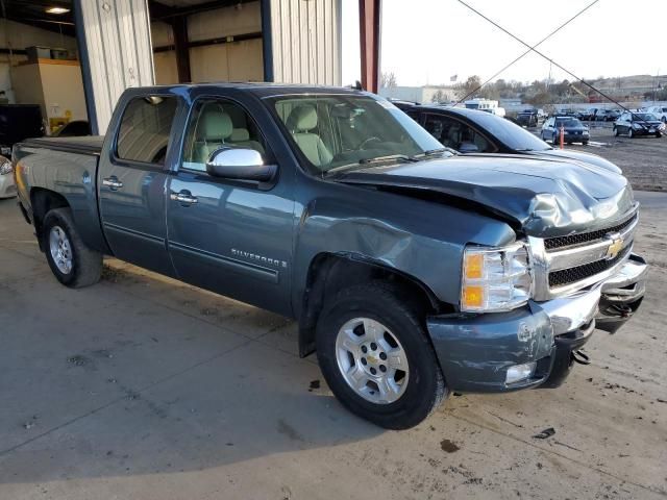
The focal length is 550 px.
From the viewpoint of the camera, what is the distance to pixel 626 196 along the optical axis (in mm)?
3424

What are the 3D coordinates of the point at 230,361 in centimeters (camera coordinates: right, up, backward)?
(-74, -81, -399)

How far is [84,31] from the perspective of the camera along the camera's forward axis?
9.08 metres

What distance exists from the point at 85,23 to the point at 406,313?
8686mm

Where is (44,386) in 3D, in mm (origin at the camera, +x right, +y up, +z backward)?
(-1910, -905, -3633)

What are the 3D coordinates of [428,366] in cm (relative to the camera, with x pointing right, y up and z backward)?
(49, -60, -282)

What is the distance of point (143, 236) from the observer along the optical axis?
4.42 m

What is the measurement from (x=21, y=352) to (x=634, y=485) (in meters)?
4.11

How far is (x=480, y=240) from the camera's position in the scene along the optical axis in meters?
2.59

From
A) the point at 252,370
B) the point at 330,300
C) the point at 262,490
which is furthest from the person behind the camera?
the point at 252,370

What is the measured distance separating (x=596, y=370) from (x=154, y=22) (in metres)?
20.0

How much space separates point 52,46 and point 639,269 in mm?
23036

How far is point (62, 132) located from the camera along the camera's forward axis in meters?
12.4

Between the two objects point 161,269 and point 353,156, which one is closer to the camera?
point 353,156

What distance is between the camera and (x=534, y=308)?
2697 mm

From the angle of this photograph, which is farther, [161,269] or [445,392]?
[161,269]

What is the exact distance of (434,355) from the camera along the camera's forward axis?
282 centimetres

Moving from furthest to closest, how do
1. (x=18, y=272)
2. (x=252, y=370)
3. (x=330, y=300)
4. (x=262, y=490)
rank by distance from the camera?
(x=18, y=272) > (x=252, y=370) > (x=330, y=300) > (x=262, y=490)

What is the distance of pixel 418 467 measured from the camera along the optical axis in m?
2.84

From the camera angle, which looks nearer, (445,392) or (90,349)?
(445,392)

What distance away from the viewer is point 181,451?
116 inches

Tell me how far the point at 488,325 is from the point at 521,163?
4.61ft

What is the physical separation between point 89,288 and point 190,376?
7.95ft
